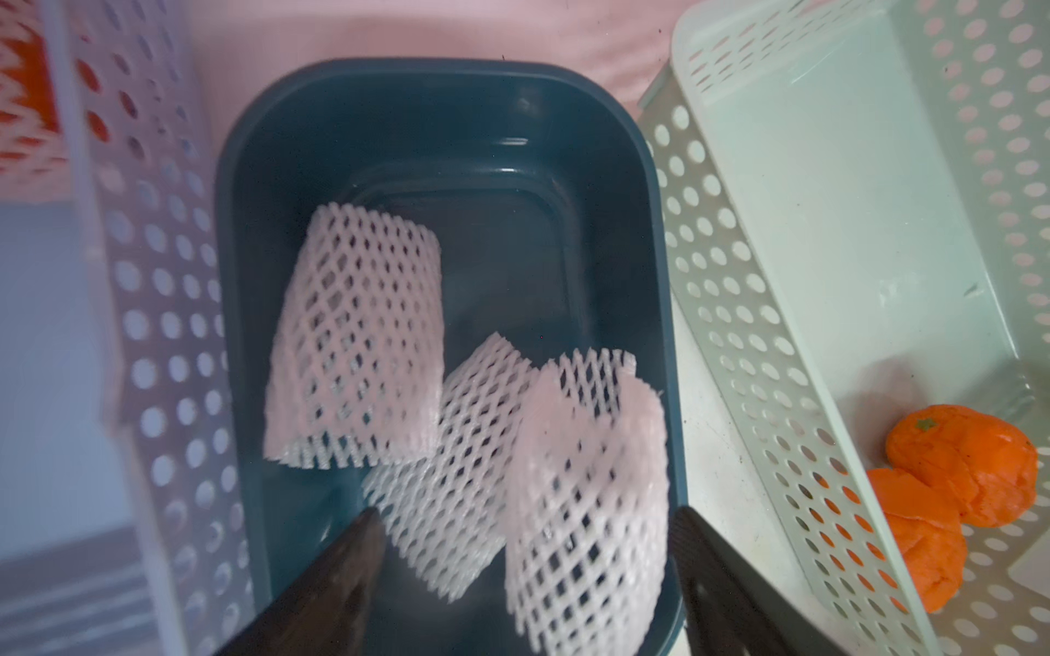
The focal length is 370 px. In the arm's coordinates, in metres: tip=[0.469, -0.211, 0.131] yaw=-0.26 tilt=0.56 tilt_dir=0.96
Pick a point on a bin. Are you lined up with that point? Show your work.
Bin: at (431, 73)
Going straight down, the gripper lands at: (495, 455)
Error right in the picture ≈ -0.027 m
Error up in the picture ≈ 0.140 m
Picture right, in the arm's axes = (cos(yaw), sin(yaw)) = (cos(-0.26), sin(-0.26)) = (0.966, -0.257)
Picture up, in the arm's axes = (-sin(yaw), cos(yaw)) = (0.257, 0.966)
Move = error right · picture right + error up · picture up = -0.027 · (0.966, -0.257) + 0.140 · (0.257, 0.966) = (0.010, 0.142) m
Target = tip + move = (0.469, -0.211) + (0.010, 0.142) = (0.479, -0.069) m
Length of the move = √(0.010² + 0.142²) = 0.142 m
Lined up (within 0.02 m)? 0.142 ≥ 0.02, so no
